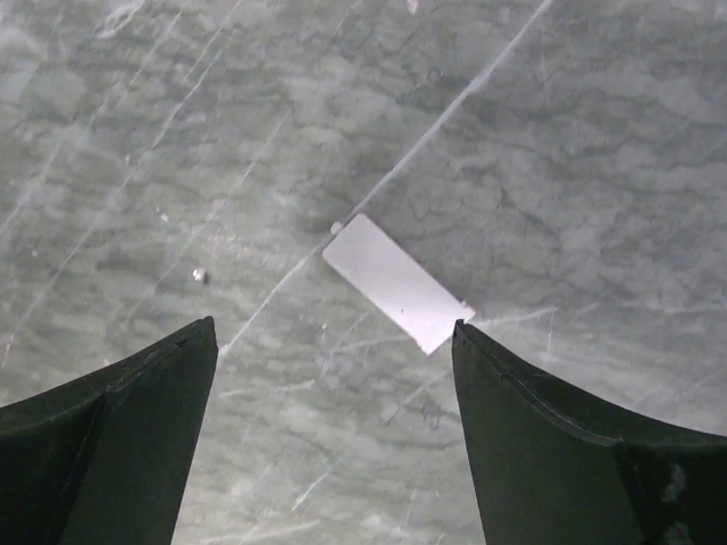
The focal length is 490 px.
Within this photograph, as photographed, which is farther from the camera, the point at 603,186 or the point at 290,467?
the point at 290,467

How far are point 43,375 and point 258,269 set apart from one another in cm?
12.4

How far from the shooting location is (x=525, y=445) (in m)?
0.087

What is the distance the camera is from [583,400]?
91 mm

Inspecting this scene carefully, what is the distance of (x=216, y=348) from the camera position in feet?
0.505

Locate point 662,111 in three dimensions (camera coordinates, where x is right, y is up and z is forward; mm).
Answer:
(102, 55, 170)

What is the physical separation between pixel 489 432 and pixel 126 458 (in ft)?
0.244

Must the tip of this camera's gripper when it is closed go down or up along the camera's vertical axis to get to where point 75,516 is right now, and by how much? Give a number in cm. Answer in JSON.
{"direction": "down", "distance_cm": 1.9}

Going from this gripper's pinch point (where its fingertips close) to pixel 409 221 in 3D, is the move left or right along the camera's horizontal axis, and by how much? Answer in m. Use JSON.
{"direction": "right", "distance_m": 0.027}

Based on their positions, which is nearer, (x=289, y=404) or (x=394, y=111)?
(x=394, y=111)

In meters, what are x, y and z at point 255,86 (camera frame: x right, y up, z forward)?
(-0.040, 0.068, 0.178)

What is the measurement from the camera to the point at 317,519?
0.801 ft

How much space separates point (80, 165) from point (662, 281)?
0.762 ft

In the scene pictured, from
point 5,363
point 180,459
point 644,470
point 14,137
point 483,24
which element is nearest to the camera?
point 644,470

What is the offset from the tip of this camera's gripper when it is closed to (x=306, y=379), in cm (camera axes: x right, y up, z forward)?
(-1.6, -2.9, 6.8)

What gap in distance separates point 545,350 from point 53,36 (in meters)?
0.225

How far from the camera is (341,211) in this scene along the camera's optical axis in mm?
191

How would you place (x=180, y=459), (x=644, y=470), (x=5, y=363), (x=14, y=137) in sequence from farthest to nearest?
(x=5, y=363)
(x=14, y=137)
(x=180, y=459)
(x=644, y=470)

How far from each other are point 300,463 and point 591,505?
19.0 cm

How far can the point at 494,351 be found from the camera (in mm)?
119

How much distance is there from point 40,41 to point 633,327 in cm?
25.2

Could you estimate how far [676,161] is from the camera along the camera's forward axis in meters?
0.175

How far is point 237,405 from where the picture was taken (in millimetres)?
225

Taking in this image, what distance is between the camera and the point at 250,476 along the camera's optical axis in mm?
239

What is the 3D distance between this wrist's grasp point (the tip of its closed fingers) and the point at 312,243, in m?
0.056

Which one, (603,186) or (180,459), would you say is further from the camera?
(603,186)

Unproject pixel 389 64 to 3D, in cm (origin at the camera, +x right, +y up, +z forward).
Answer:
(0.9, 7.3, 17.2)
